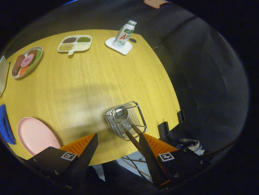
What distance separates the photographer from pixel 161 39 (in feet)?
2.163

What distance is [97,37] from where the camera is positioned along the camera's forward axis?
0.389 m

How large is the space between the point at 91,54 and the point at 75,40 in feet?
0.509

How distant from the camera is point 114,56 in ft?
1.285

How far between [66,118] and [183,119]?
58.8cm

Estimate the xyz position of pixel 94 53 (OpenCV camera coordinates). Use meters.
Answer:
(-0.155, -0.236, 0.346)

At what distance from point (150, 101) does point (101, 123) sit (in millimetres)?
238

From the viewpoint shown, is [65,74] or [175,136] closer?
[65,74]

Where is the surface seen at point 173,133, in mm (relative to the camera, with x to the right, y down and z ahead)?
(639, 562, 1039)

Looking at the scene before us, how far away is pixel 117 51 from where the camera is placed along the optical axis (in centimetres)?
40.0

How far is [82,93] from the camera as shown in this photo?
0.897ft

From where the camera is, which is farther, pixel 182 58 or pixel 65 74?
pixel 182 58

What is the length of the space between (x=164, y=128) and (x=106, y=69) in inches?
15.60

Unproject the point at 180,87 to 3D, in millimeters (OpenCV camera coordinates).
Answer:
(502, -113, 755)

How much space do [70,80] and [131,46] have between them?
414mm

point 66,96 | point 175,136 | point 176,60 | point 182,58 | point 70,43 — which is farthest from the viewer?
point 175,136

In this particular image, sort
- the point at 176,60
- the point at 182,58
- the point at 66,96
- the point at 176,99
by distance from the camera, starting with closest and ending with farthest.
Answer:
the point at 66,96
the point at 176,99
the point at 182,58
the point at 176,60

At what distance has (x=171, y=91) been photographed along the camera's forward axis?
19.67 inches

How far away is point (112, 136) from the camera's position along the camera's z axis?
0.273 m

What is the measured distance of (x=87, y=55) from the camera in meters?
0.328

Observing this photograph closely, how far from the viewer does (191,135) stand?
77.0 cm

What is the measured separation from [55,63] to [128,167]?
159.2cm
